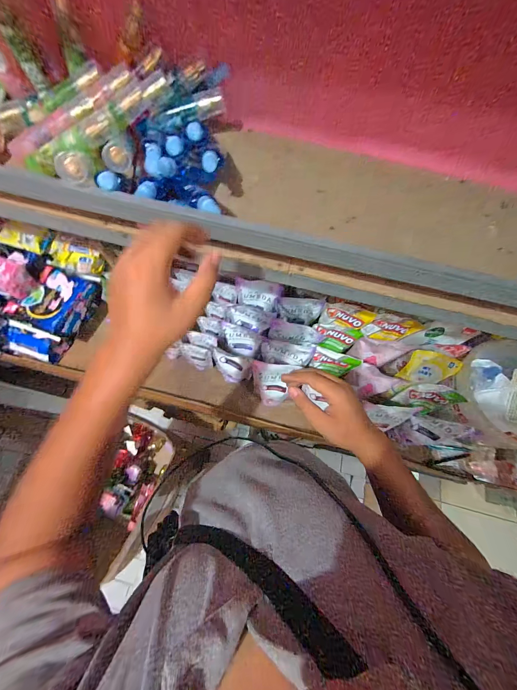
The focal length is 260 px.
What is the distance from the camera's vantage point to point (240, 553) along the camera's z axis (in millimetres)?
257

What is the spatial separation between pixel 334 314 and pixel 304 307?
0.272 ft

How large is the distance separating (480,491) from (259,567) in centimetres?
181.8

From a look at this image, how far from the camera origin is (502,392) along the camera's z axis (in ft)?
2.239

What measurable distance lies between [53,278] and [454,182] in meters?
0.980

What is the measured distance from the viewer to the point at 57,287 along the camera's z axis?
70.6cm

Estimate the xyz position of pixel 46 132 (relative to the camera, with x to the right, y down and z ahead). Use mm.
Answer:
(-350, -351, 427)

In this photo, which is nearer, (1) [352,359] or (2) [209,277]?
(2) [209,277]

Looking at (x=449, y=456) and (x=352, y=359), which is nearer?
(x=352, y=359)

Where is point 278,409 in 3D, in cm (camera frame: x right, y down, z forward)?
(5.5, 18.2, 72.5)

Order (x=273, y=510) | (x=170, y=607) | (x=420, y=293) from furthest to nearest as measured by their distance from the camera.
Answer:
1. (x=420, y=293)
2. (x=273, y=510)
3. (x=170, y=607)

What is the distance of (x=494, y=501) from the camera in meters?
1.391

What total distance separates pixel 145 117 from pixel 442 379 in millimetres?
854

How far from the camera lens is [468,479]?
71.1 cm

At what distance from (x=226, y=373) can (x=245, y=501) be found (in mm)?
412

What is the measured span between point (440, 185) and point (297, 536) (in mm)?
681

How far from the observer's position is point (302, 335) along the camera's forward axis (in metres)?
0.676

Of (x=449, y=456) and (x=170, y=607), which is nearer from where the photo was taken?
(x=170, y=607)

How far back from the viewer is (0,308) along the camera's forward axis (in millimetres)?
692

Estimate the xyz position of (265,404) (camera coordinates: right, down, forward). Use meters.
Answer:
(0.020, 0.171, 0.740)

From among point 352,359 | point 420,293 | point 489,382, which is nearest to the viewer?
point 420,293

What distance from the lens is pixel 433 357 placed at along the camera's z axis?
667mm

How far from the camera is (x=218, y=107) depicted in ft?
1.535
